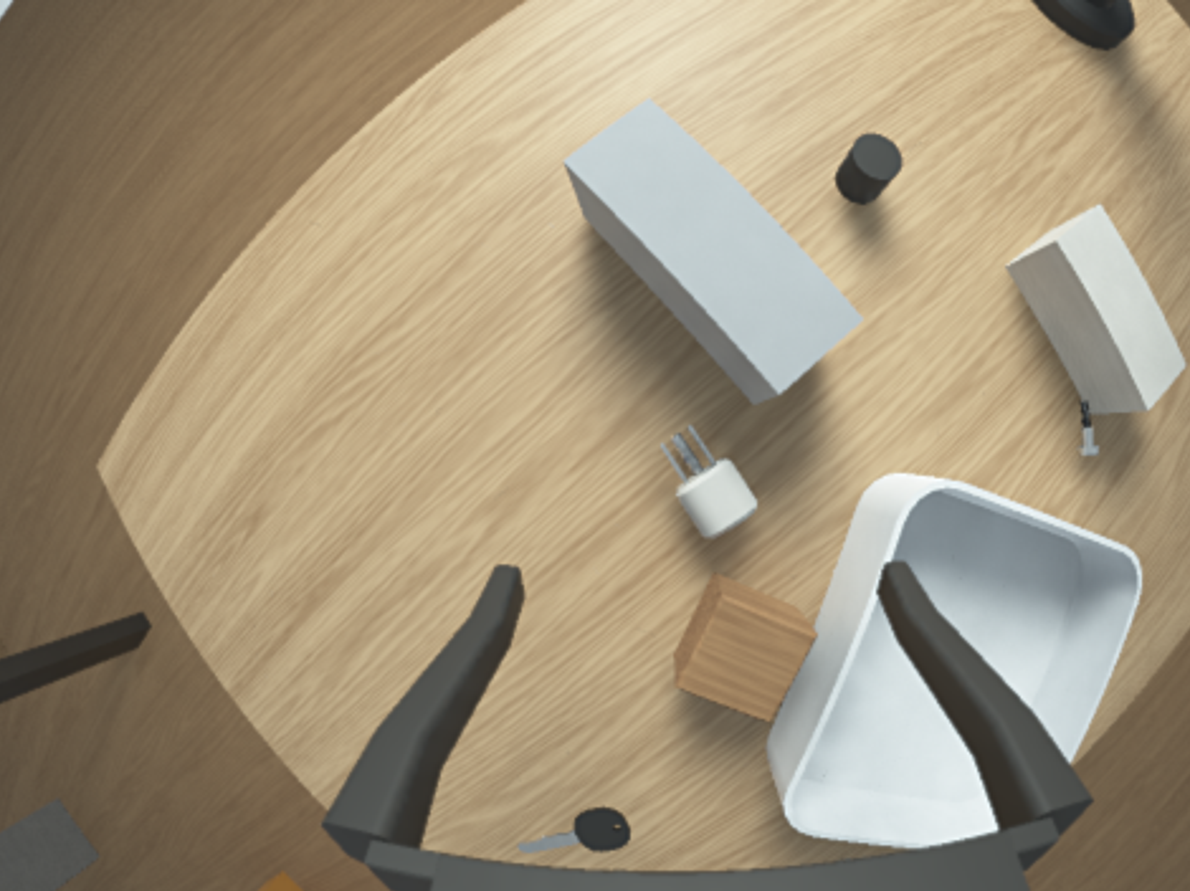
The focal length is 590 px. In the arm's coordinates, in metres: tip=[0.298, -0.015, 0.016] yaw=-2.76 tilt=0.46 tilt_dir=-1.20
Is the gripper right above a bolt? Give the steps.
Bolt: at (1087, 434)
Spot straight below the gripper: (691, 536)
Offset right in the picture ≈ 0.196 m
Offset up in the picture ≈ 0.043 m
Picture right, in the arm's axes = (cos(yaw), sin(yaw)) = (cos(-2.76), sin(-2.76)) = (-0.928, -0.372)
Picture up, in the arm's axes = (-sin(yaw), cos(yaw)) = (0.372, -0.928)
Move = offset right × picture right + offset up × picture up = 0.196 × (-0.928, -0.372) + 0.043 × (0.372, -0.928) = (-0.166, -0.113) m
New position = tip + move = (0.298, -0.015) + (-0.166, -0.113) = (0.132, -0.128) m
Length of the move = √((-0.166)² + (-0.113)²) = 0.201 m
Lined up (within 0.02 m)? 0.201 ≥ 0.02, so no
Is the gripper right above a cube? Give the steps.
Cube: at (743, 649)
Spot straight below the gripper: (691, 536)
Offset right in the picture ≈ 0.018 m
Offset up in the picture ≈ -0.036 m
Picture right, in the arm's axes = (cos(yaw), sin(yaw)) = (cos(-2.76), sin(-2.76)) = (-0.928, -0.372)
Picture up, in the arm's axes = (-sin(yaw), cos(yaw)) = (0.372, -0.928)
Move = offset right × picture right + offset up × picture up = 0.018 × (-0.928, -0.372) + (-0.036) × (0.372, -0.928) = (-0.030, 0.027) m
New position = tip + move = (0.298, -0.015) + (-0.030, 0.027) = (0.268, 0.012) m
Length of the move = √((-0.030)² + 0.027²) = 0.040 m
Lined up (within 0.02 m)? 0.040 ≥ 0.02, so no
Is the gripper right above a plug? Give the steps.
Plug: at (712, 489)
Spot straight below the gripper: (691, 536)
Offset right in the picture ≈ 0.007 m
Offset up in the picture ≈ 0.022 m
Picture right, in the arm's axes = (cos(yaw), sin(yaw)) = (cos(-2.76), sin(-2.76)) = (-0.928, -0.372)
Picture up, in the arm's axes = (-sin(yaw), cos(yaw)) = (0.372, -0.928)
Move = offset right × picture right + offset up × picture up = 0.007 × (-0.928, -0.372) + 0.022 × (0.372, -0.928) = (0.002, -0.023) m
New position = tip + move = (0.298, -0.015) + (0.002, -0.023) = (0.300, -0.038) m
Length of the move = √(0.002² + (-0.023)²) = 0.023 m
Lined up (within 0.02 m)? 0.023 ≥ 0.02, so no
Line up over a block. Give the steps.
Block: at (710, 251)
Spot straight below the gripper: (691, 536)
Offset right in the picture ≈ 0.005 m
Offset up in the picture ≈ 0.103 m
Picture right, in the arm's axes = (cos(yaw), sin(yaw)) = (cos(-2.76), sin(-2.76)) = (-0.928, -0.372)
Picture up, in the arm's axes = (-sin(yaw), cos(yaw)) = (0.372, -0.928)
Move = offset right × picture right + offset up × picture up = 0.005 × (-0.928, -0.372) + 0.103 × (0.372, -0.928) = (0.034, -0.097) m
New position = tip + move = (0.298, -0.015) + (0.034, -0.097) = (0.332, -0.112) m
Length of the move = √(0.034² + (-0.097)²) = 0.103 m
Already lined up (within 0.02 m)? 0.103 ≥ 0.02, so no
